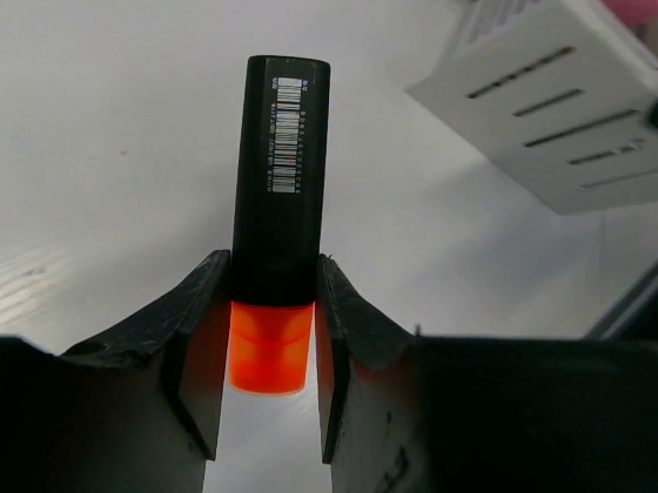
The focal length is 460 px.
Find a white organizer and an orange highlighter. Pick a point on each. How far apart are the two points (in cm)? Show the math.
White organizer: at (543, 81), depth ≈ 28.6 cm
Orange highlighter: at (284, 116), depth ≈ 13.2 cm
Offset across the image ≈ 16.9 cm
Depth offset = 28.6 − 13.2 = 15.4 cm
Straight-line distance = √(offset across the image² + depth offset²) = √(16.9² + 15.4²) = 22.9 cm
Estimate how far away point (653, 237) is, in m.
0.47
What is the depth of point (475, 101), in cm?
32.5
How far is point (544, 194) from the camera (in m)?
0.38
